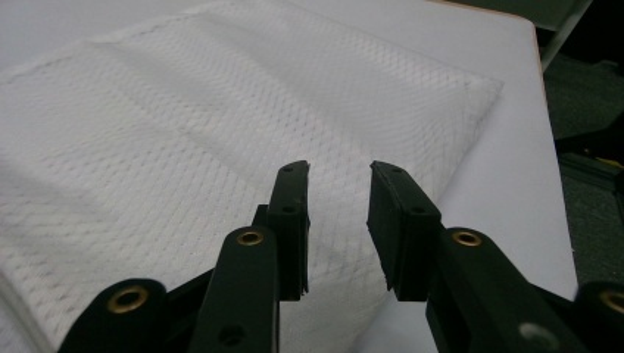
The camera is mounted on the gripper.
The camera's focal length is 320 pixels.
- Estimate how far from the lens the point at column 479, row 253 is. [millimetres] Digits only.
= 63
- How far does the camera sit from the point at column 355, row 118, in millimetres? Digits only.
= 211
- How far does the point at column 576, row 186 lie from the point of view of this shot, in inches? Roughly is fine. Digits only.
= 42
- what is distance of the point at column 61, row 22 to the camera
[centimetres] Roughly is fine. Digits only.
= 28
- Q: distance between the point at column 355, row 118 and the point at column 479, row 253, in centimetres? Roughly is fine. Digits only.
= 16
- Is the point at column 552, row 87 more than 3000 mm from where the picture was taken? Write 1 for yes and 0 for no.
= 0
